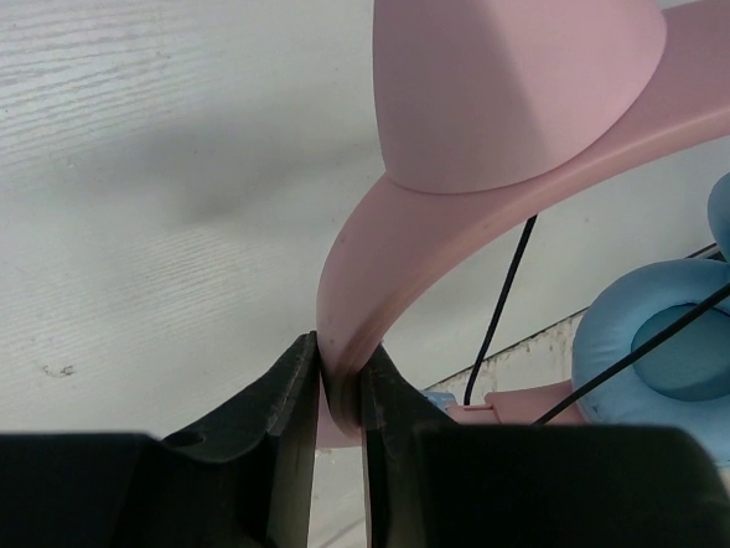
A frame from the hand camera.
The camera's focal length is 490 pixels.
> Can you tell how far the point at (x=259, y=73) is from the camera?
roughly 30.0 centimeters
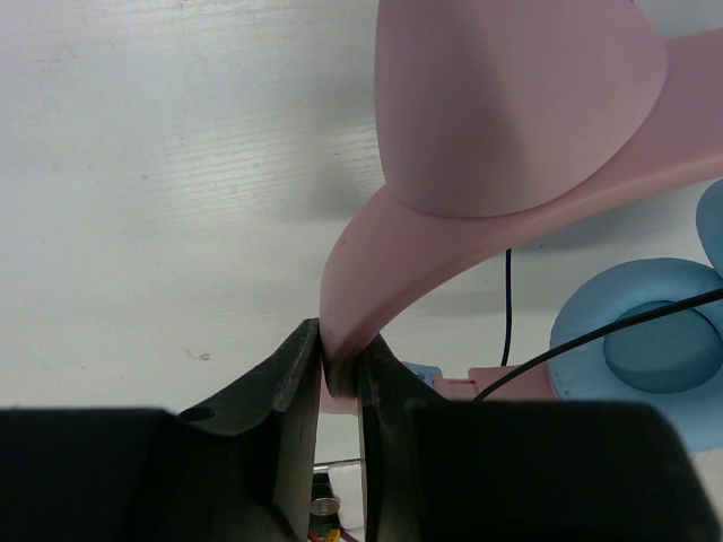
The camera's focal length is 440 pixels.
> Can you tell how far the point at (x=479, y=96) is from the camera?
roughly 9.0 centimeters
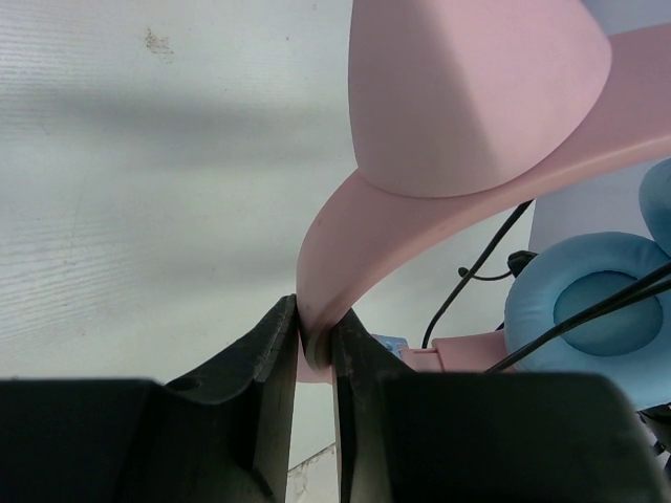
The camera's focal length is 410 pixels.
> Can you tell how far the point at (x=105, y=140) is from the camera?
roughly 27.0 centimeters
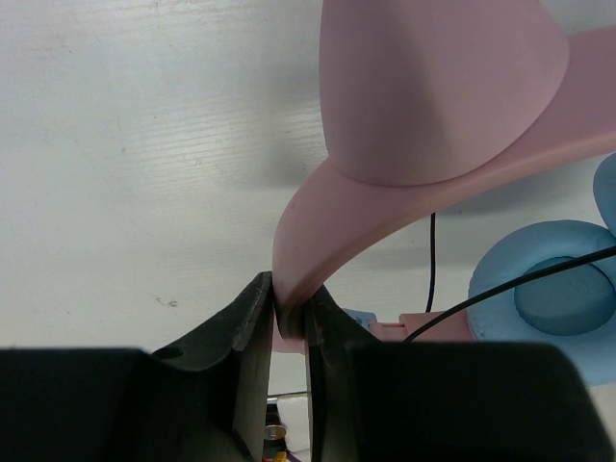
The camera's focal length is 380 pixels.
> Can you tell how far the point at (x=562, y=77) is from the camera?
roughly 8.2 centimeters
